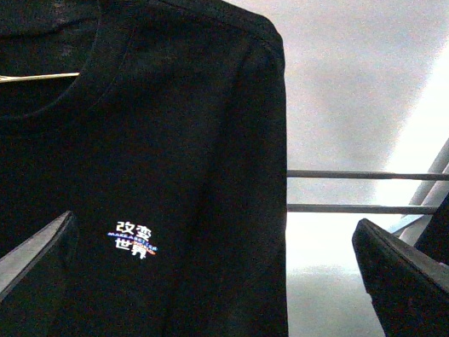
1. How far forward of the tool tip is the black T-shirt near (190, 124), along the tool axis, in centimeters? Answer in JSON.
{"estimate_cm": 14.6}
2. Tell me the sideways offset of the black T-shirt near (190, 124) relative to the end effector. In centimeters, please. Answer in JSON. Count left as positive.
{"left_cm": 0.2}
